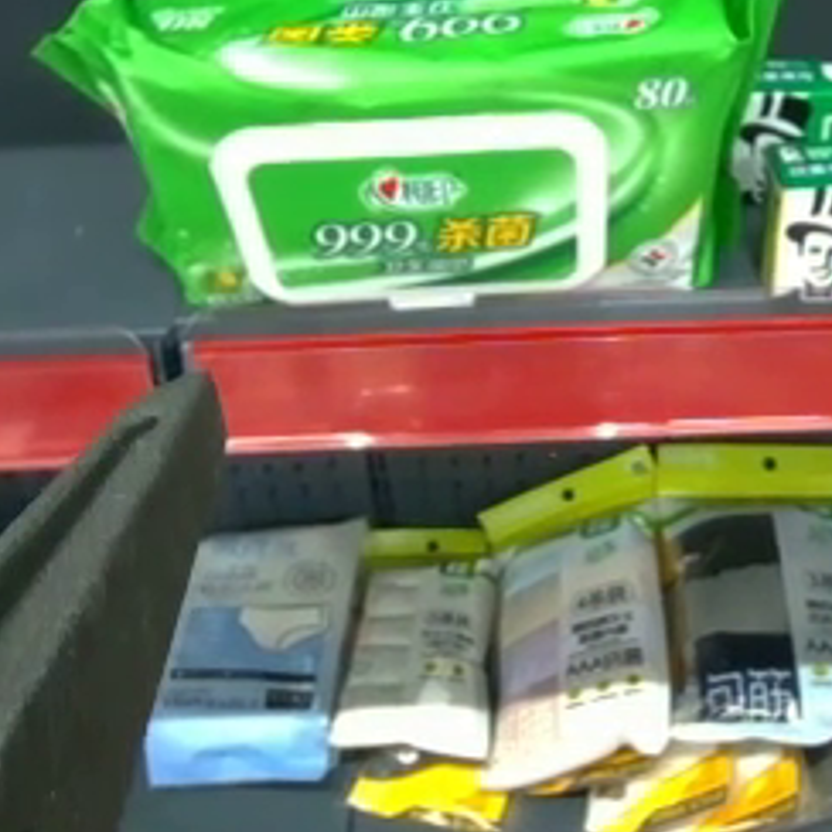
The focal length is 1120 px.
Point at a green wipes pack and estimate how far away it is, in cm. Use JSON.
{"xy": [431, 131], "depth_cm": 32.3}
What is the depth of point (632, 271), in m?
0.384
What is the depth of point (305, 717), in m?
0.729
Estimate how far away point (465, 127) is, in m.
0.323
